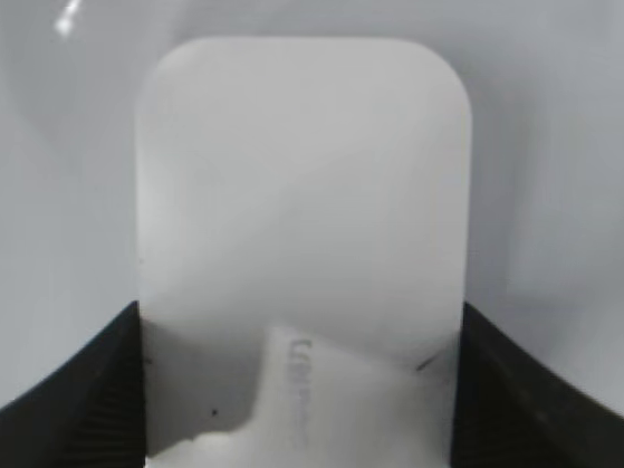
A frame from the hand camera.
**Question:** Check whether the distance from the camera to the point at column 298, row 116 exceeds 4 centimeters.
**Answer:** Yes.

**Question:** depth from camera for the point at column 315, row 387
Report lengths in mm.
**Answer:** The distance between the lens and the point at column 315, row 387 is 102 millimeters.

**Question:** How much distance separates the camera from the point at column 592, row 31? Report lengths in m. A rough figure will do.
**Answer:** The estimated depth of the point at column 592, row 31 from the camera is 0.11 meters.

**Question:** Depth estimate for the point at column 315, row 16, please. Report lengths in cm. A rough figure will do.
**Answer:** In camera coordinates, the point at column 315, row 16 has a depth of 11 centimeters.

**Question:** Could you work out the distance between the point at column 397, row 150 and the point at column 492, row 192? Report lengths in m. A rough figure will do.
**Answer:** distance from the point at column 397, row 150 to the point at column 492, row 192 is roughly 0.03 meters

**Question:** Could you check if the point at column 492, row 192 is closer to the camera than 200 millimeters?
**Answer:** Yes.

